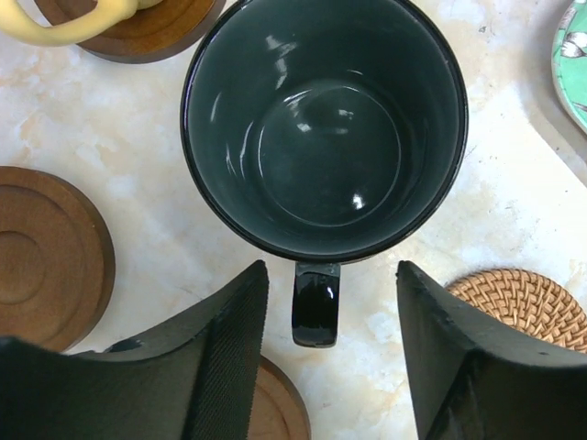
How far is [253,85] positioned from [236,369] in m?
0.100

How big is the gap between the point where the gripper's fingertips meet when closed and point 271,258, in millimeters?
78

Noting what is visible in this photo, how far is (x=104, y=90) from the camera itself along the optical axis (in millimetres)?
231

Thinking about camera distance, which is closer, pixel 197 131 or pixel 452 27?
pixel 197 131

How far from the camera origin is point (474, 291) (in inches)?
8.06

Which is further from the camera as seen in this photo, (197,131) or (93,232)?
(93,232)

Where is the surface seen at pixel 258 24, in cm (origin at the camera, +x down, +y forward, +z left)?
(-6.4, 13.0, 1.1)

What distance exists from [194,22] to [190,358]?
198 millimetres

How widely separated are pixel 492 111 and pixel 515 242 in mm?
73

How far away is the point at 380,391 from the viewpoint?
0.215 meters

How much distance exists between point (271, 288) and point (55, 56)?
0.178 metres

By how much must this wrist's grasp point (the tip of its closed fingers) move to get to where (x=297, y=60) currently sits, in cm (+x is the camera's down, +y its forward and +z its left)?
(-8.0, 0.3, 1.3)

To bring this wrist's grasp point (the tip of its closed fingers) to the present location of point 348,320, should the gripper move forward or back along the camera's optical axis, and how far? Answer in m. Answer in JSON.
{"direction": "forward", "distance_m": 0.068}

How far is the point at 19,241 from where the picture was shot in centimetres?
23.1

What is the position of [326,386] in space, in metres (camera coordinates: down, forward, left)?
(0.092, 0.218, -0.019)

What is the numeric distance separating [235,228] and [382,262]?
0.376ft

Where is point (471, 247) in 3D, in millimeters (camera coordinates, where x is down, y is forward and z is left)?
(15, 209, -98)

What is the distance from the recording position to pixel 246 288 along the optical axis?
0.115 meters

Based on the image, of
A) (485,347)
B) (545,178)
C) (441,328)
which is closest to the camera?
(485,347)

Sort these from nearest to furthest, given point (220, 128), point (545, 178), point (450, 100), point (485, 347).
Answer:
point (485, 347), point (450, 100), point (220, 128), point (545, 178)

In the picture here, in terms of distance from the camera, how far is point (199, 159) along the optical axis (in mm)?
126

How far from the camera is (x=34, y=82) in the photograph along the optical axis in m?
0.236

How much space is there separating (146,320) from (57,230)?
0.068 meters

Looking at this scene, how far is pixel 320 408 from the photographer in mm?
219

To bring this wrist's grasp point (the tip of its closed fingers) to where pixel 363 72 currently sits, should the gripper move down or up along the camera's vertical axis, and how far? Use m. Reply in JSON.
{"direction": "up", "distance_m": 0.077}

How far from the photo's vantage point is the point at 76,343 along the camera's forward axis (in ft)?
0.759

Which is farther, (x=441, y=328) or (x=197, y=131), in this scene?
(x=197, y=131)
